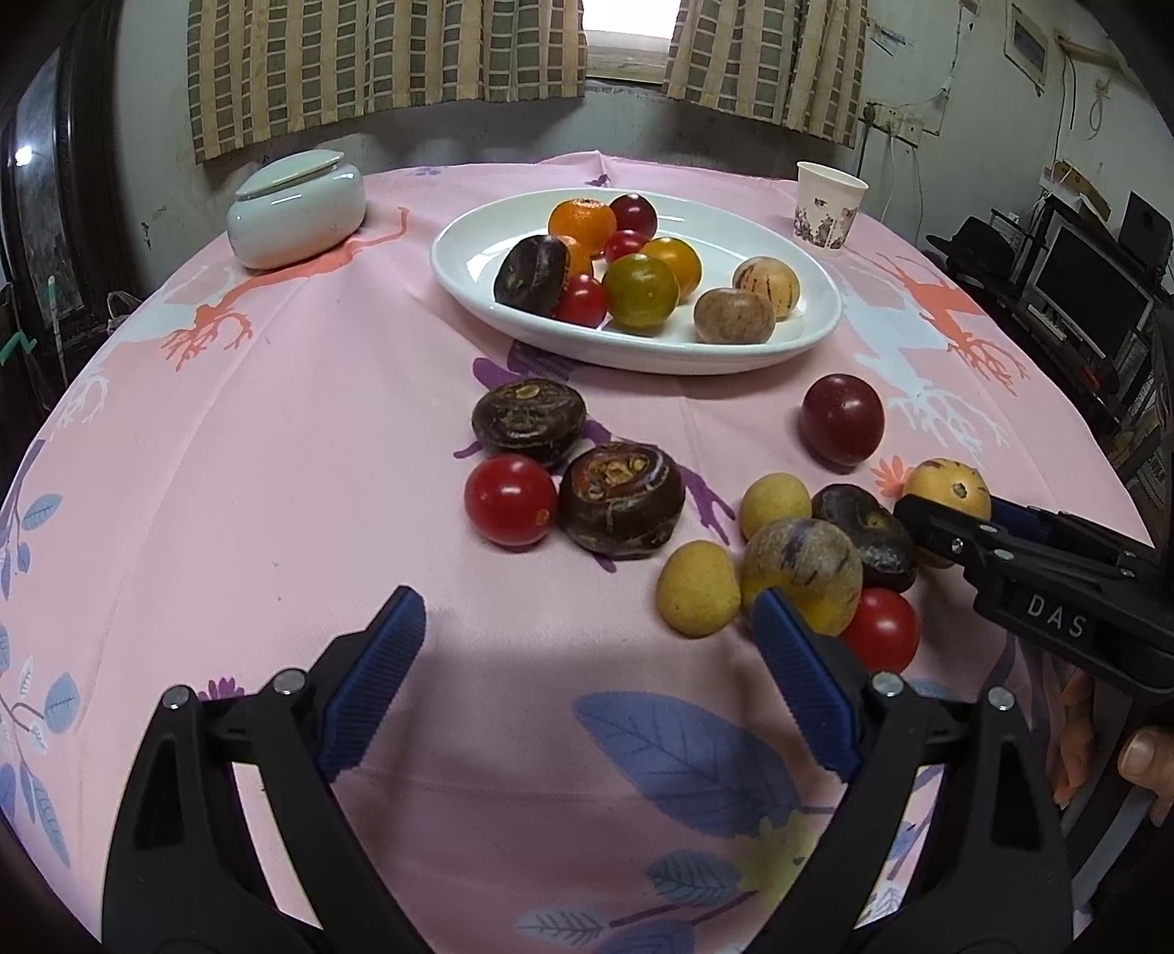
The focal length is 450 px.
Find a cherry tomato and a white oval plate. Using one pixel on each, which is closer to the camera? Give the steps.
Cherry tomato: pixel (510, 498), depth ≈ 13.3 cm
White oval plate: pixel (470, 221), depth ≈ 27.3 cm
Comparison: 13.3 < 27.3
Answer: cherry tomato
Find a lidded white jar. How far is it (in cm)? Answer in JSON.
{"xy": [298, 214], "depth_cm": 26.8}
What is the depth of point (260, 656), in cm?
10.9
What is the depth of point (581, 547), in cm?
14.9
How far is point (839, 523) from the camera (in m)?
0.135
